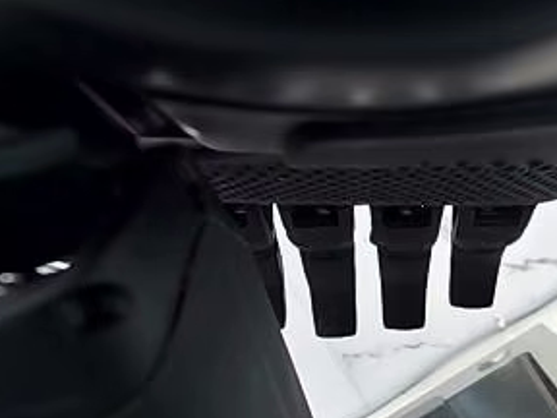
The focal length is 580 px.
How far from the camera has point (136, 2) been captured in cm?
5.3

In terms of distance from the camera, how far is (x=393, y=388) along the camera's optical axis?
1.994 feet

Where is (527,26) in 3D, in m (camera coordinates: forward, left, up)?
(0.049, -0.022, 0.016)

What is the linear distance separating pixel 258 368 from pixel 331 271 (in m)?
0.089

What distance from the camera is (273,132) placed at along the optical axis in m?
0.065

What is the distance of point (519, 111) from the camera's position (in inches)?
2.31

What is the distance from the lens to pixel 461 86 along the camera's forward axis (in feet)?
0.180

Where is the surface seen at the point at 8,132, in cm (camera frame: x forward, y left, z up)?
(5.8, 2.3, 0.6)

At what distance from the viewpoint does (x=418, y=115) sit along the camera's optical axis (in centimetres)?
6.0

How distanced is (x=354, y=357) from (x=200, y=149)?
58.6cm

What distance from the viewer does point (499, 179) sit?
3.23 inches

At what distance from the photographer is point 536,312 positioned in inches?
20.44

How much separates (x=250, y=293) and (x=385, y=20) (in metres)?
0.034

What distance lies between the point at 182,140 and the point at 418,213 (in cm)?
8.0

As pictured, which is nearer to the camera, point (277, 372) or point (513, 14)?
point (513, 14)

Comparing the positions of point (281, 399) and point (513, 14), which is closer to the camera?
point (513, 14)

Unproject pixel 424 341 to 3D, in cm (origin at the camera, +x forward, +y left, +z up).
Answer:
(59.2, -15.3, -14.1)

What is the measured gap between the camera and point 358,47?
53 mm

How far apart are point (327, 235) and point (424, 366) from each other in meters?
0.503
